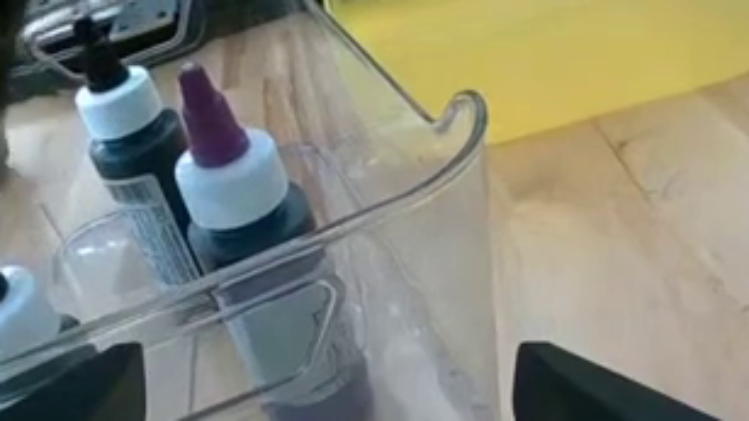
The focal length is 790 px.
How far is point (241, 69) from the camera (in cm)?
50.3
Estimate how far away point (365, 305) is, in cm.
16.7
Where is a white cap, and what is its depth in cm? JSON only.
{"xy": [234, 193], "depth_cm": 19.7}
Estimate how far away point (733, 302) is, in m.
0.239
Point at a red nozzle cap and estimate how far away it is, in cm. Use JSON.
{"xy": [217, 137], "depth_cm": 19.6}
